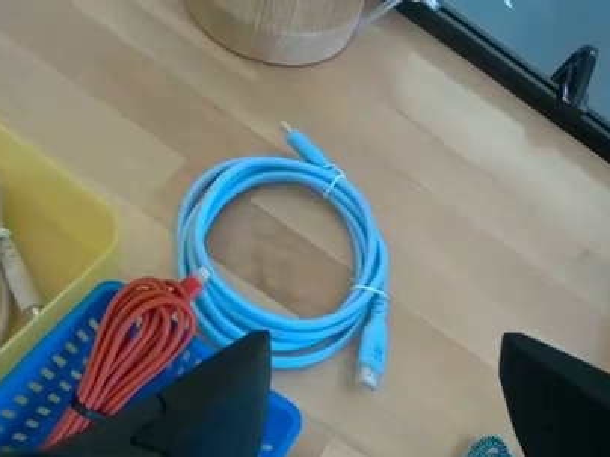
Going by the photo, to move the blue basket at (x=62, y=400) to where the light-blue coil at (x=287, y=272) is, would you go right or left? right
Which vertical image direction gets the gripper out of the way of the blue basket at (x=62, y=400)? up
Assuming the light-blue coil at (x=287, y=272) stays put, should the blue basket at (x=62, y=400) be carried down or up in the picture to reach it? up
